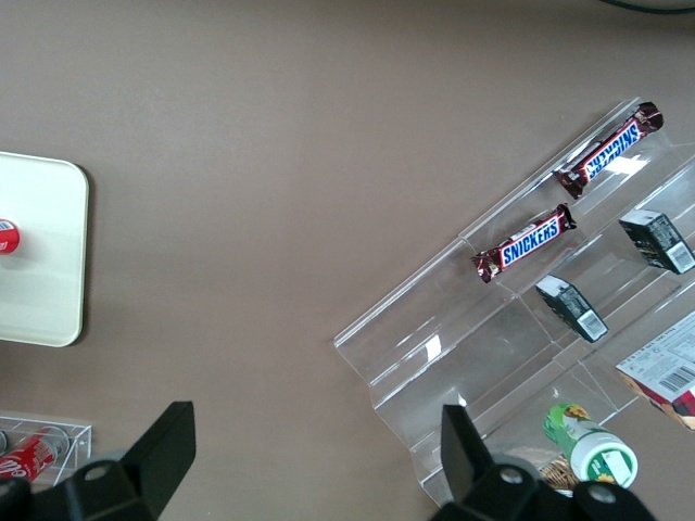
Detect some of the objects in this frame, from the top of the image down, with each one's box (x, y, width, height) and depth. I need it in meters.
1. clear plastic bin: [334, 99, 361, 406], 0.598 m
2. brown candy bar: [471, 204, 105, 78], 0.529 m
3. small black box: [535, 275, 73, 68], 0.461 m

